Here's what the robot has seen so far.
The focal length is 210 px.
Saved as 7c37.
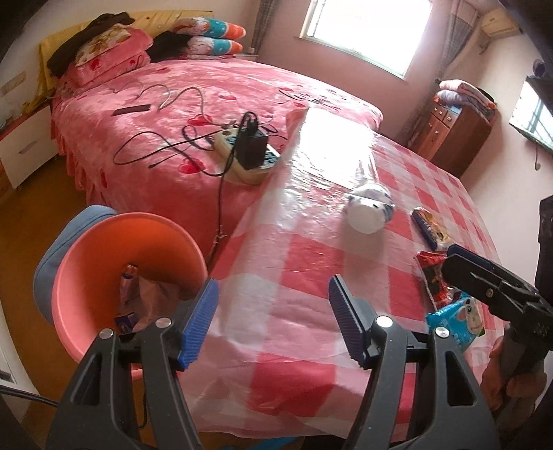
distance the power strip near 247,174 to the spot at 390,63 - 272 centimetres
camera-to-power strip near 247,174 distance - 37 centimetres
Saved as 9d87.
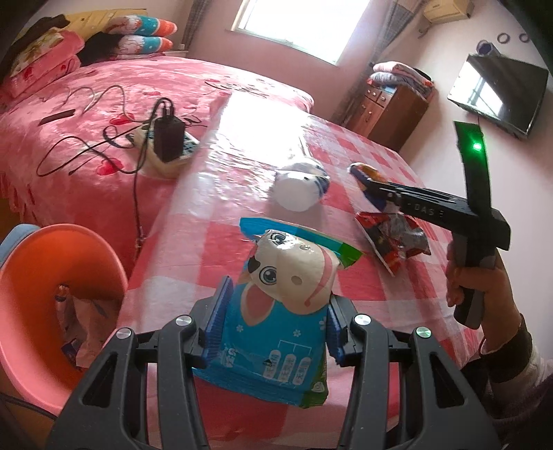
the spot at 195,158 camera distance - 22 centimetres
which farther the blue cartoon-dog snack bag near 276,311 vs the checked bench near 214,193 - the checked bench
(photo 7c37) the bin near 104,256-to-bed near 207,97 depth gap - 44 centimetres
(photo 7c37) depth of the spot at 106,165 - 39 centimetres
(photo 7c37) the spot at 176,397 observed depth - 4 centimetres
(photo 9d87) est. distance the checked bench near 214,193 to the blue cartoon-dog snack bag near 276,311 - 13 centimetres
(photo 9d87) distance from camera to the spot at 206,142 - 25 centimetres
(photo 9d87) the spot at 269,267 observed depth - 10 centimetres
